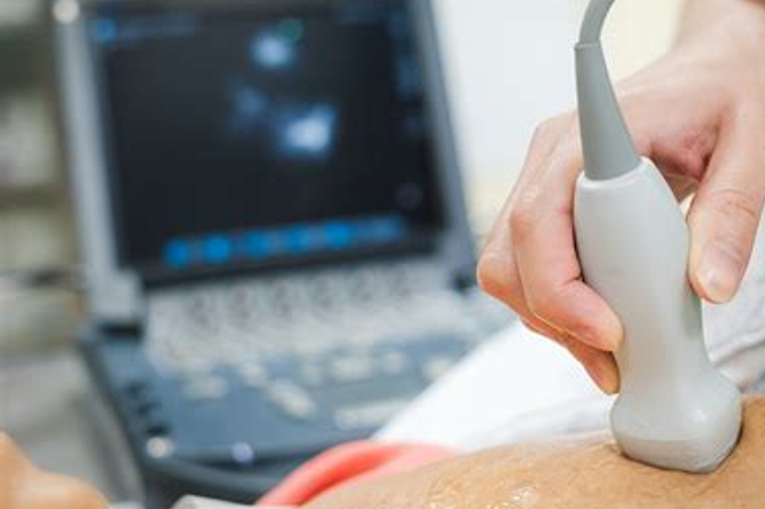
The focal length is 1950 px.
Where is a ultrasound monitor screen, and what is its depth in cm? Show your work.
Location: (264, 130)
Endpoints: (106, 126), (427, 130)
Span in the image = √((427 − 106)² + (130 − 126)²) = 321 px
Physical span ≈ 20.3 cm
Distance from the camera = focal length × physical span / span in the image = 1950 × 20.3 / 321 = 123.3 cm
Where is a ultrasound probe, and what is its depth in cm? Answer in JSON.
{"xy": [656, 228], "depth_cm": 68.7}
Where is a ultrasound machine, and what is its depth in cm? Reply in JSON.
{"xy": [264, 215], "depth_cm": 123.2}
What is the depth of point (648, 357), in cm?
70.3
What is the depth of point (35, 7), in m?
1.464
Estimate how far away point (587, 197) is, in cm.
69.2
